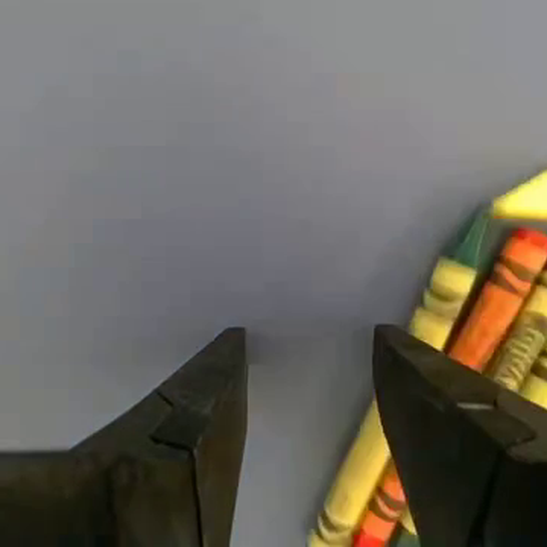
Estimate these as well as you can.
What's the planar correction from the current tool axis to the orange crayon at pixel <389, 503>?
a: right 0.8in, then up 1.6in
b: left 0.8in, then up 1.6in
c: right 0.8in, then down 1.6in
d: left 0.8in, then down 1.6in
c
